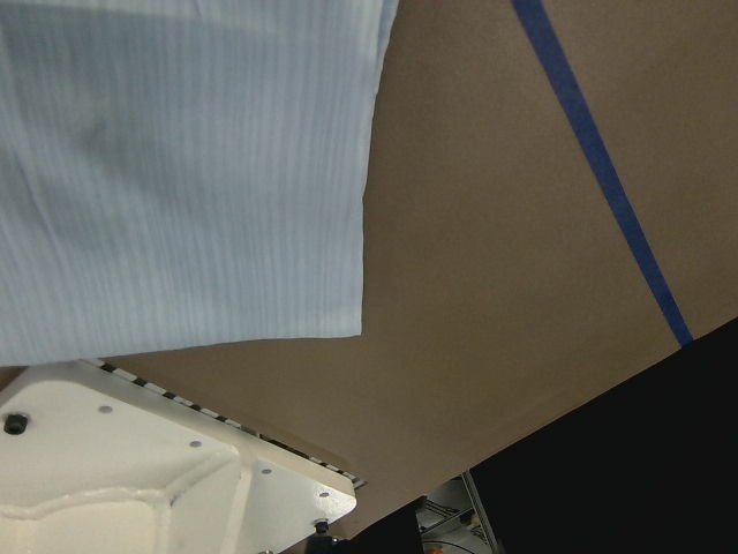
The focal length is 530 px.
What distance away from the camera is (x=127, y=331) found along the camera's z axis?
25.6 cm

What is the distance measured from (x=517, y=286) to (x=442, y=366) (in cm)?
7.5

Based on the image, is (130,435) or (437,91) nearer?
(437,91)

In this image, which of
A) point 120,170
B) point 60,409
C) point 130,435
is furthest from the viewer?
point 130,435

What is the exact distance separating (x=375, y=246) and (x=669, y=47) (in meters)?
0.158

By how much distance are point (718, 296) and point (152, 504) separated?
40.7 cm

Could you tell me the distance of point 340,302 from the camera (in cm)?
28.3

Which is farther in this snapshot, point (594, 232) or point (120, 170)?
point (594, 232)

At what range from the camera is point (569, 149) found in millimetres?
255

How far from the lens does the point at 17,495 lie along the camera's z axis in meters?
0.325

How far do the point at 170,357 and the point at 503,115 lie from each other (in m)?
0.210

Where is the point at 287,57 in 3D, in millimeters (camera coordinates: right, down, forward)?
(-31, -82, 200)

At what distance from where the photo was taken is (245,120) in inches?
8.32

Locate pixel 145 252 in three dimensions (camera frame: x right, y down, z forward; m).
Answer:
(-0.099, -0.010, 0.235)

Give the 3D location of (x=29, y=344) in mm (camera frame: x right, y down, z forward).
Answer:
(-154, 31, 240)

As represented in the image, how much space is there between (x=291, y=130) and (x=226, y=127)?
0.025 m

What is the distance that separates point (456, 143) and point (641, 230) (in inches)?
5.29

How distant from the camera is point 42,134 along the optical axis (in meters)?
0.197

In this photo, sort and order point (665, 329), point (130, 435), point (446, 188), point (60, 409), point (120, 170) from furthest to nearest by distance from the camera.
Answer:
point (665, 329)
point (130, 435)
point (60, 409)
point (446, 188)
point (120, 170)

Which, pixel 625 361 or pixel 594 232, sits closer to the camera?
pixel 594 232

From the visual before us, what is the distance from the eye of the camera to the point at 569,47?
0.222 m

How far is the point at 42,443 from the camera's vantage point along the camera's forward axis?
0.970ft

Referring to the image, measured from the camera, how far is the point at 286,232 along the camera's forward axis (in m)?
0.248
